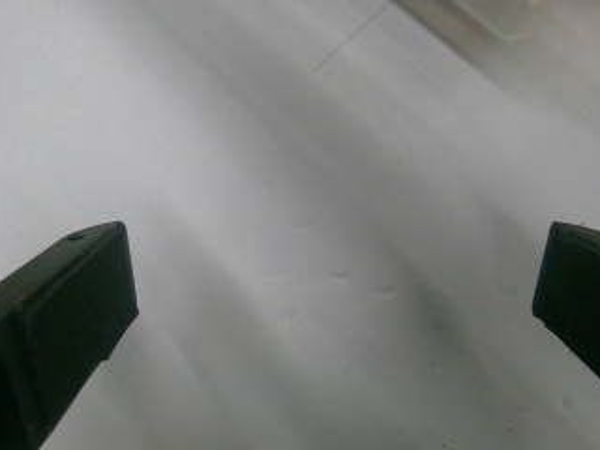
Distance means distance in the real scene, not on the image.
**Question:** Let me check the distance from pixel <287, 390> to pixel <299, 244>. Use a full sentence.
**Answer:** Pixel <287, 390> and pixel <299, 244> are 4.2 cm apart.

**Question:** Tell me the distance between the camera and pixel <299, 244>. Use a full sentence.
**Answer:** Along the camera's viewing axis, pixel <299, 244> is 12.4 cm out.

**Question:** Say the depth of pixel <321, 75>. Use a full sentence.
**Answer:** Pixel <321, 75> has a depth from the camera of 13.9 cm.

